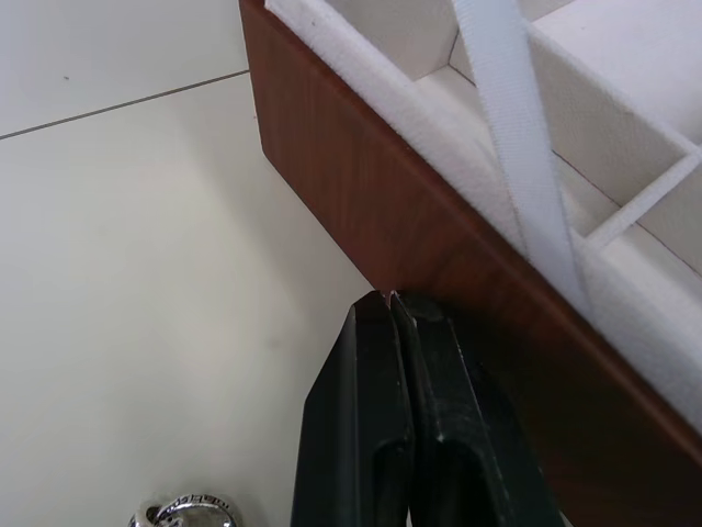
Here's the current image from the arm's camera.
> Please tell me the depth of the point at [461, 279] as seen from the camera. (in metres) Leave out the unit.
0.078
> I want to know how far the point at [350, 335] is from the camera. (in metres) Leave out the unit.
0.073
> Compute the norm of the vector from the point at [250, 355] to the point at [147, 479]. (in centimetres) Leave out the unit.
3.7
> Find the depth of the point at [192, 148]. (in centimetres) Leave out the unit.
14.8
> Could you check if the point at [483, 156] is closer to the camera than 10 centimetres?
Yes.
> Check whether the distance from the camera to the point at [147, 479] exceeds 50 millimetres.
Yes.
